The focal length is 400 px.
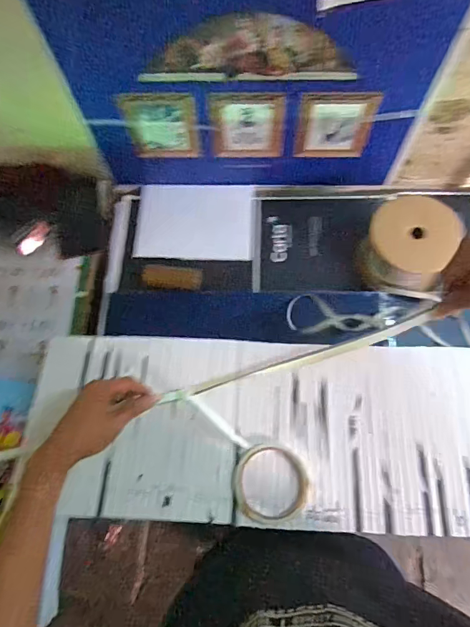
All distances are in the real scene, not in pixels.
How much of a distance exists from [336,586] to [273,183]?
28.58 inches

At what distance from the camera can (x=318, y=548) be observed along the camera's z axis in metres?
0.60

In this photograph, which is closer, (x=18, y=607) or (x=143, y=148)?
(x=18, y=607)

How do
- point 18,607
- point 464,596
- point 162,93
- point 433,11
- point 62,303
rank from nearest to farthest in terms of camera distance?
point 18,607, point 433,11, point 162,93, point 62,303, point 464,596

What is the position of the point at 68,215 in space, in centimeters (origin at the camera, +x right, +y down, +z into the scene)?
(-34.2, -20.1, 82.8)

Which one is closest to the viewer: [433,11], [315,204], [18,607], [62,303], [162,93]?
[18,607]

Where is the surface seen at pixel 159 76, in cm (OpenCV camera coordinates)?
(-11.8, -37.1, 62.7)

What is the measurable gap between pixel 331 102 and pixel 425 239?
0.28 m

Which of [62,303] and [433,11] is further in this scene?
[62,303]

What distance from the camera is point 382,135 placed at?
72.8cm

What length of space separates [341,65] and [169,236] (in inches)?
17.25

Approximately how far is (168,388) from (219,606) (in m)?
0.32

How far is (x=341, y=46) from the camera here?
569 mm

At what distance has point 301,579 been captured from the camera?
57.6 cm

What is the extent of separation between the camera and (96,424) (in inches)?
18.04

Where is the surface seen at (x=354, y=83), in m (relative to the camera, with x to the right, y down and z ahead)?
(0.186, -0.357, 0.620)

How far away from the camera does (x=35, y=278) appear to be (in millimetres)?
781

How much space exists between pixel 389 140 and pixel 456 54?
0.18 meters

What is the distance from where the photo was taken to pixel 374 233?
0.69 m

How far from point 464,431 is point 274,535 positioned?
310 millimetres

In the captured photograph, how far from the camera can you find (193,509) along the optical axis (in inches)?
19.83

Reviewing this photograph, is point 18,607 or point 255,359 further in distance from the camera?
point 255,359

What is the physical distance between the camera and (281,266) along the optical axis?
804 millimetres
